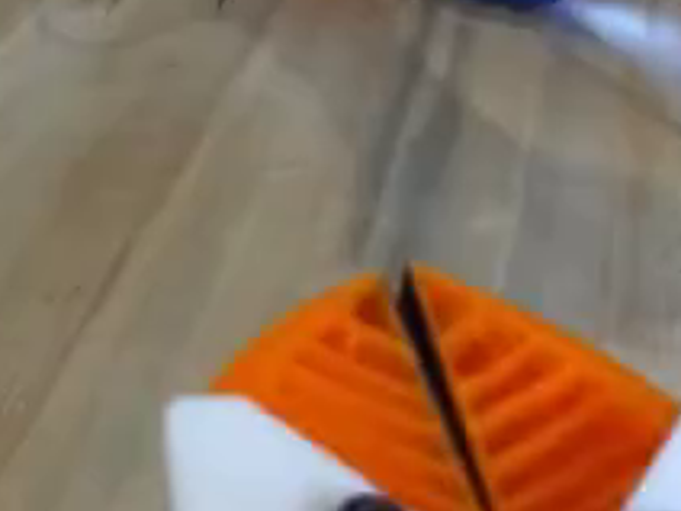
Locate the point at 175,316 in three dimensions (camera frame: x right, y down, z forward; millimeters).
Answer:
(-64, 23, 446)

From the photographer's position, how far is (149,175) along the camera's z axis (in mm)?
523

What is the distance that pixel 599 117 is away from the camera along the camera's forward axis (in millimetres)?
570

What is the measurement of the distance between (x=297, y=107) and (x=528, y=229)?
0.136m

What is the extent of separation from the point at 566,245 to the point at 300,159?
122mm

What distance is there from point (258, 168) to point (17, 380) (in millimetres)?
164

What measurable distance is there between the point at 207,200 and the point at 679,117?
22.2 centimetres

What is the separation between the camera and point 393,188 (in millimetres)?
520

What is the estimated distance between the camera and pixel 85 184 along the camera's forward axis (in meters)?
0.514

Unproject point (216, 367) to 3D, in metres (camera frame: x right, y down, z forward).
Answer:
(-0.045, 0.041, 0.424)

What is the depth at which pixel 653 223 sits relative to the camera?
1.652ft

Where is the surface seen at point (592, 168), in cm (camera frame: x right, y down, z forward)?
(10.6, -3.8, 53.6)

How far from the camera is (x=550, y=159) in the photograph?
53.9 centimetres

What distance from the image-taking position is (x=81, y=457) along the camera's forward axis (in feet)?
1.270

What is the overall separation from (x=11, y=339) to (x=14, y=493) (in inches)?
3.05

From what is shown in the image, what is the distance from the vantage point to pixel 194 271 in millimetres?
468

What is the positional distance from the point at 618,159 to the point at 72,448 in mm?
279

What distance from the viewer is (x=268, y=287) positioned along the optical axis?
0.463m
